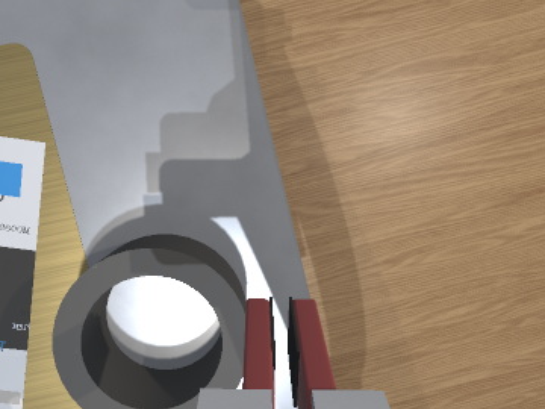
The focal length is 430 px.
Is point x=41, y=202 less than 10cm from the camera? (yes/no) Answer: No
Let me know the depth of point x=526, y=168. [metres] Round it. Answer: Point x=526, y=168 sits about 1.07m away.
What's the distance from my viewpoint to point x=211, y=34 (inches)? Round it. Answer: Roughly 10in from the viewpoint.
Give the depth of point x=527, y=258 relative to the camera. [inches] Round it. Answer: I'd say 43in.
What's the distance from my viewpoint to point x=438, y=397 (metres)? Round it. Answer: Roughly 1.10m.
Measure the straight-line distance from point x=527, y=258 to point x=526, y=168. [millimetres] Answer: Close to 221mm.
